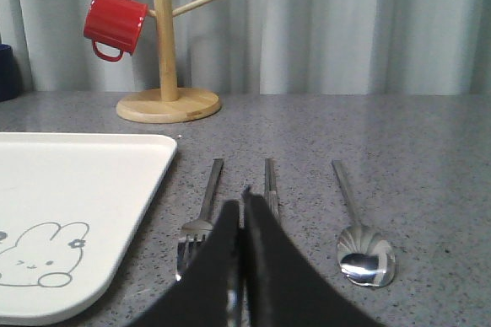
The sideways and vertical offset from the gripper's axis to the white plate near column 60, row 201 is 15 centimeters left and 12 centimeters down.
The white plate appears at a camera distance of 36 centimeters.
